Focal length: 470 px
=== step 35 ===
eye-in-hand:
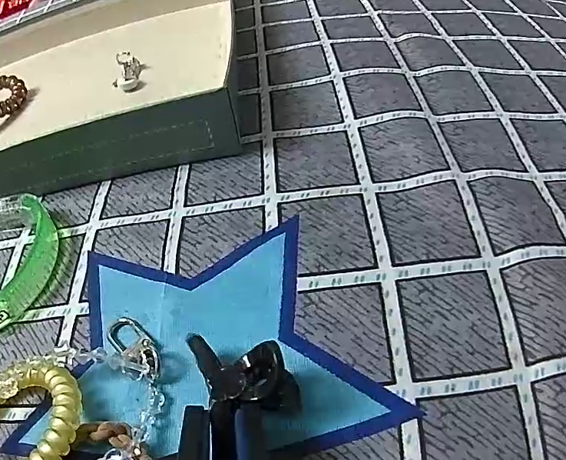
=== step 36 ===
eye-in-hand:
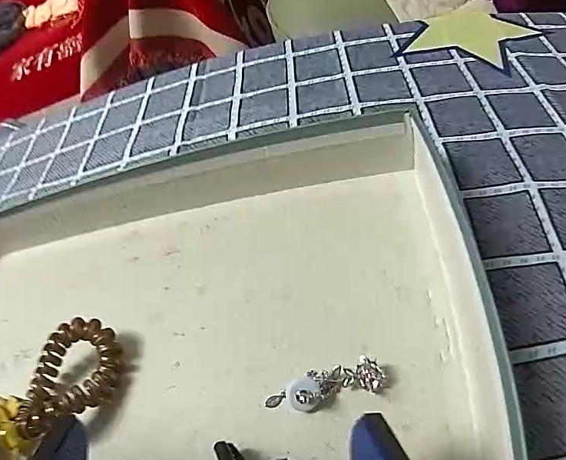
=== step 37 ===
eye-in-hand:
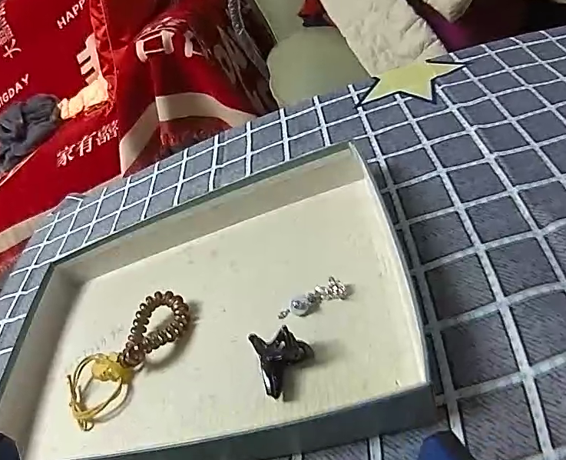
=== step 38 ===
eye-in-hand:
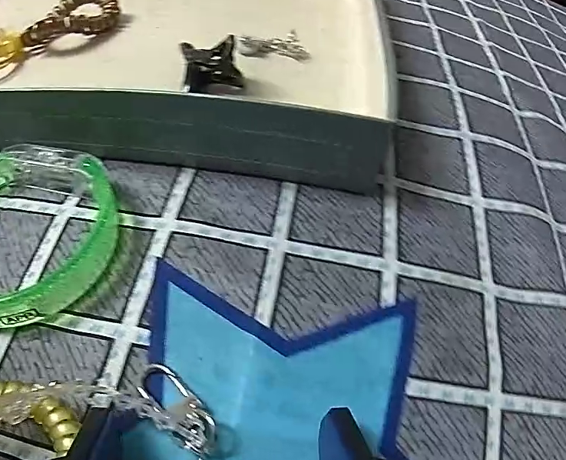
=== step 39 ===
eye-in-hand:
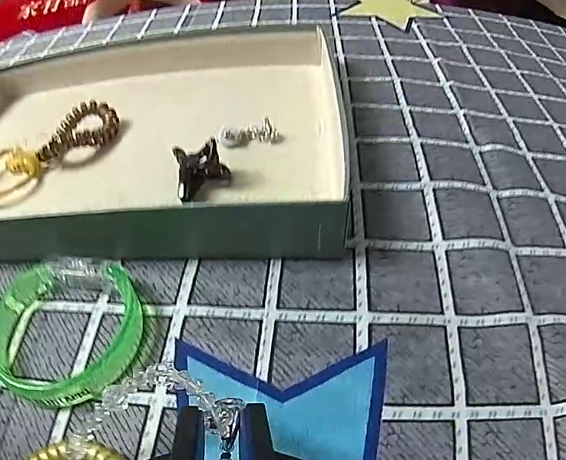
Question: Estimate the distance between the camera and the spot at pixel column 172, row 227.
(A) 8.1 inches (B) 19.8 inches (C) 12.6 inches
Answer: A

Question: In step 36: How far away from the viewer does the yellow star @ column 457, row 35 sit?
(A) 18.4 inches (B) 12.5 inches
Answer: B

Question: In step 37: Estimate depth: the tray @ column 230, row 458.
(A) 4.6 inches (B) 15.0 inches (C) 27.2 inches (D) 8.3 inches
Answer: D

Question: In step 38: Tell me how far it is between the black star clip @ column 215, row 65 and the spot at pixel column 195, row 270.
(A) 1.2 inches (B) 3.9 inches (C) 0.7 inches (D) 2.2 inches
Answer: B

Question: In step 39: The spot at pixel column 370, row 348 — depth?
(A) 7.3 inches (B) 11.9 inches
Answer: A

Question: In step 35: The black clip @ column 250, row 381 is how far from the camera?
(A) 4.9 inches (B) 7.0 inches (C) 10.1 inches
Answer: A

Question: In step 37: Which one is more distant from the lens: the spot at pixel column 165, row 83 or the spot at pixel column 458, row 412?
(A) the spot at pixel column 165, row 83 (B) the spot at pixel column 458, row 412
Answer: A

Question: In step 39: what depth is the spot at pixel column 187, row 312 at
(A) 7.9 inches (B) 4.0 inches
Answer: A

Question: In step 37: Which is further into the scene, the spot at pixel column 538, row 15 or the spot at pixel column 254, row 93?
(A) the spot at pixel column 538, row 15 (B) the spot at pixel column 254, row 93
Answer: B

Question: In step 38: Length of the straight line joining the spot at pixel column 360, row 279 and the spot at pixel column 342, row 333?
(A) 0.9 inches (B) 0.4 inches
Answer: A

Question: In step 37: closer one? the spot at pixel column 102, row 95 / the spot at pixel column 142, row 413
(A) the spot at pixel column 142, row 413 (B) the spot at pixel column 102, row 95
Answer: A

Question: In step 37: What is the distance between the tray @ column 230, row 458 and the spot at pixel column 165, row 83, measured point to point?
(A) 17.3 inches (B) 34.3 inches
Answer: B

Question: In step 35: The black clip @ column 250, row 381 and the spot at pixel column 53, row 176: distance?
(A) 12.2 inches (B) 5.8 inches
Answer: B

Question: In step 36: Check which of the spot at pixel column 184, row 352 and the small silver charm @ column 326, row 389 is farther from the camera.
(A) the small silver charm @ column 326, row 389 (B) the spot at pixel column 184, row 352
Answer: B

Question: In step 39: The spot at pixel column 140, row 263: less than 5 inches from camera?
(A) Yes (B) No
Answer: B

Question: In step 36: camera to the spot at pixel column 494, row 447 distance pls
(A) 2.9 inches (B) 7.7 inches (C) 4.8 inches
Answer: C

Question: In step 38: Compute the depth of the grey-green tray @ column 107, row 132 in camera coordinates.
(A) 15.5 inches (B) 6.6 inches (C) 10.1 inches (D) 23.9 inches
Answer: B

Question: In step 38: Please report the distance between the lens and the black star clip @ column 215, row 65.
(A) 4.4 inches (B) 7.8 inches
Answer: B

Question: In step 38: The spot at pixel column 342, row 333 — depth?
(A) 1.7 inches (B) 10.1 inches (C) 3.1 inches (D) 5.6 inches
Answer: D

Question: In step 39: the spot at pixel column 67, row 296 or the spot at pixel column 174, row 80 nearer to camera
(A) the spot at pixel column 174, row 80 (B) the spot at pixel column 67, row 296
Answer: B

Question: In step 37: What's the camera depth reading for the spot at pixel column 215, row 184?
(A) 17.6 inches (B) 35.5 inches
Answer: A

